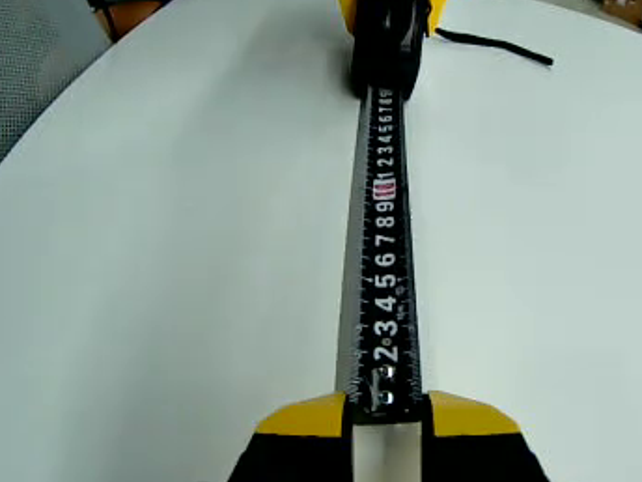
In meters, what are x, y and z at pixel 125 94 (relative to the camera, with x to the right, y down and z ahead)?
(-0.156, -0.107, 0.265)

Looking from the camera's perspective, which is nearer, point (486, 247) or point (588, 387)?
point (588, 387)

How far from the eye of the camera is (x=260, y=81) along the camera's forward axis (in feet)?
0.874

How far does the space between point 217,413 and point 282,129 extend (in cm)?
16.2

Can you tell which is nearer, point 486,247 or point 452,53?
point 486,247

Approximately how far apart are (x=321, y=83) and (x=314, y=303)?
0.561ft

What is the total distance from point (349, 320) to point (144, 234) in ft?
0.352

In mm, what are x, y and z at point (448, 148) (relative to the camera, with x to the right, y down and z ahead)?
(74, -54, 219)

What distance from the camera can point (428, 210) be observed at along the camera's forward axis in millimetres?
188

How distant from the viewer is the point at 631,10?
2718 mm

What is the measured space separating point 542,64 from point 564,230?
218 mm

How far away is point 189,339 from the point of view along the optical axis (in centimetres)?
14.9

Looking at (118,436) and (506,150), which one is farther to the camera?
(506,150)

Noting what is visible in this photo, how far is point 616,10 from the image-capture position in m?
2.813

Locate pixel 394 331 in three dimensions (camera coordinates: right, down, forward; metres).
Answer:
(0.026, 0.033, 0.139)

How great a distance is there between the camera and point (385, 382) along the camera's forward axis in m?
0.128

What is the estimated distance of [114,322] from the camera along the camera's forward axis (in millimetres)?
152

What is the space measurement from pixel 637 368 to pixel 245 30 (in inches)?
15.28

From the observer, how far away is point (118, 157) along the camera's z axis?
0.217 meters

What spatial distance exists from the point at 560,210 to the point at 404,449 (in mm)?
151

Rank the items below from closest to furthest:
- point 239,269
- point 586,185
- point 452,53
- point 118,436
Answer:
point 118,436 < point 239,269 < point 586,185 < point 452,53

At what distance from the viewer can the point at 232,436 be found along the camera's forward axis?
0.412 feet

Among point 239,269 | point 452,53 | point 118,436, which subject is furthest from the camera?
point 452,53
